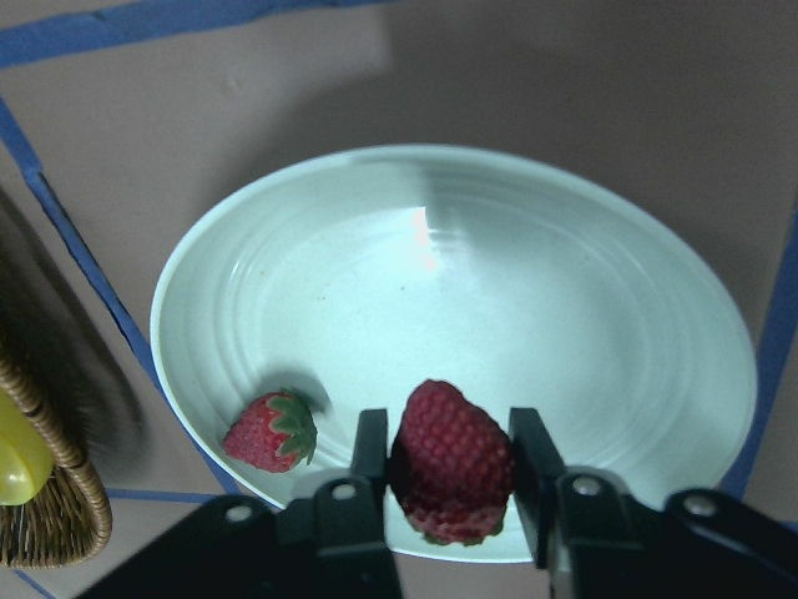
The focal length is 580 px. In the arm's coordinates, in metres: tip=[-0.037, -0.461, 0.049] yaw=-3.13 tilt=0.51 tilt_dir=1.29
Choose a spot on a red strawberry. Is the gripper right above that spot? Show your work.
Red strawberry: pixel (453, 464)
Where the gripper would land: (450, 439)
Gap right in the picture ~ 0.002 m
Gap up in the picture ~ 0.023 m, ignoring height (the point only appears below the landing spot because of the viewpoint)
Picture right, in the arm's axes = (cos(yaw), sin(yaw)) = (cos(-3.13), sin(-3.13)) = (-1.000, -0.012)
Picture up, in the arm's axes = (-sin(yaw), cos(yaw)) = (0.012, -1.000)
Move = gap right * picture right + gap up * picture up = 0.002 * (-1.000, -0.012) + 0.023 * (0.012, -1.000) = (-0.002, -0.023) m
Goal = tip + move = (-0.037, -0.461) + (-0.002, -0.023) = (-0.039, -0.484) m
Length of the move = sqrt((-0.002)**2 + (-0.023)**2) = 0.023 m
Lined up (within 0.02 m)? 0.023 >= 0.02, so no
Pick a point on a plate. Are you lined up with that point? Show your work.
Plate: pixel (364, 273)
Where the gripper would land: (450, 439)
Gap right in the picture ~ -0.034 m
Gap up in the picture ~ 0.018 m
Picture right, in the arm's axes = (cos(yaw), sin(yaw)) = (cos(-3.13), sin(-3.13)) = (-1.000, -0.012)
Picture up, in the arm's axes = (-sin(yaw), cos(yaw)) = (0.012, -1.000)
Move = gap right * picture right + gap up * picture up = -0.034 * (-1.000, -0.012) + 0.018 * (0.012, -1.000) = (0.034, -0.018) m
Goal = tip + move = (-0.037, -0.461) + (0.034, -0.018) = (-0.003, -0.479) m
Length of the move = sqrt(0.034**2 + (-0.018)**2) = 0.038 m
Lined up (within 0.02 m)? 0.038 >= 0.02, so no
